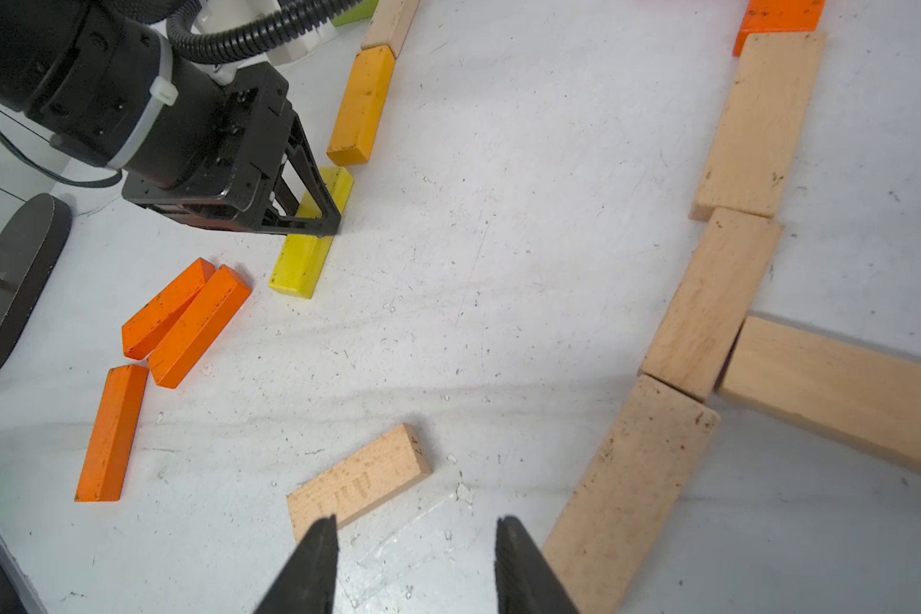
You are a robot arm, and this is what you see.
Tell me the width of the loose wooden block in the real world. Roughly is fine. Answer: 26 mm
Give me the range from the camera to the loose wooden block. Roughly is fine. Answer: 201 mm
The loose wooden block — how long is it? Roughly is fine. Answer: 77 mm
